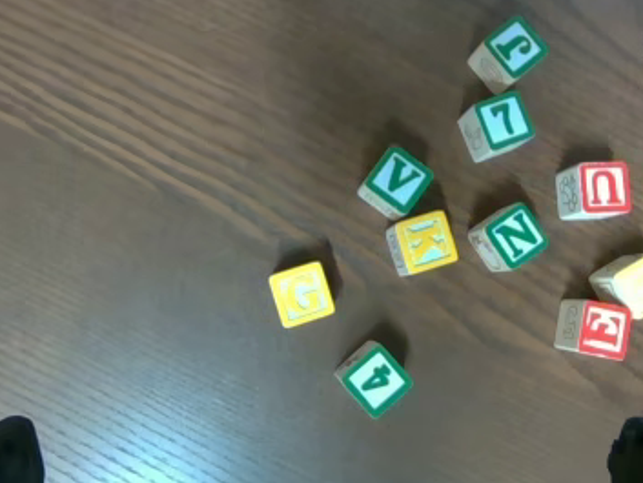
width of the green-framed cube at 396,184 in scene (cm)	3.0
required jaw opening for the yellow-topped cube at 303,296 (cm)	3.0
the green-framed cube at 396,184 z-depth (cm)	33.6
